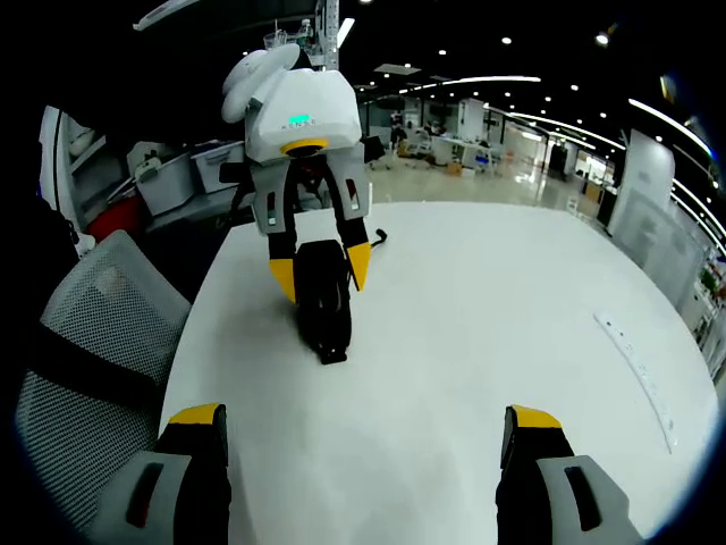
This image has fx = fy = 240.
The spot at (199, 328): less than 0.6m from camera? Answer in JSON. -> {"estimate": true}
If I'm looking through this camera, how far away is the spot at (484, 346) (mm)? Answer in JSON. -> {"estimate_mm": 222}
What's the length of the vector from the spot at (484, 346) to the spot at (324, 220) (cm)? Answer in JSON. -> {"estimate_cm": 38.9}
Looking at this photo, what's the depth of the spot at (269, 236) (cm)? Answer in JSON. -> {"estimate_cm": 18.8}
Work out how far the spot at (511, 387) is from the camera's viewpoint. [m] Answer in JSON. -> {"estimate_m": 0.184}
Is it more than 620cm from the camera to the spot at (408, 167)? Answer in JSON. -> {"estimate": false}
